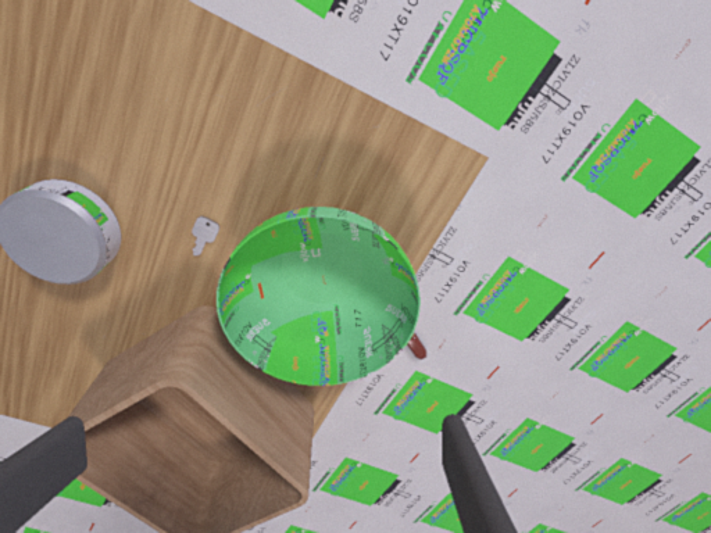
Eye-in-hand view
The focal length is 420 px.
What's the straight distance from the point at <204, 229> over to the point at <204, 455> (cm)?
30.1
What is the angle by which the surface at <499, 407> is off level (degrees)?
0
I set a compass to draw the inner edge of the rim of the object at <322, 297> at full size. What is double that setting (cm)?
15.9
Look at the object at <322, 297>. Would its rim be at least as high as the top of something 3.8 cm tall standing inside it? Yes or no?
yes
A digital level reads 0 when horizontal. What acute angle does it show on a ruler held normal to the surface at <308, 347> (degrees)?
32
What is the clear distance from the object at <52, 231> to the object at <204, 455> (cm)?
8.2
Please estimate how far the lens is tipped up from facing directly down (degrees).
28
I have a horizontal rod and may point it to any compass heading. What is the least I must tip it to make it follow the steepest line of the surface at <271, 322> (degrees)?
50
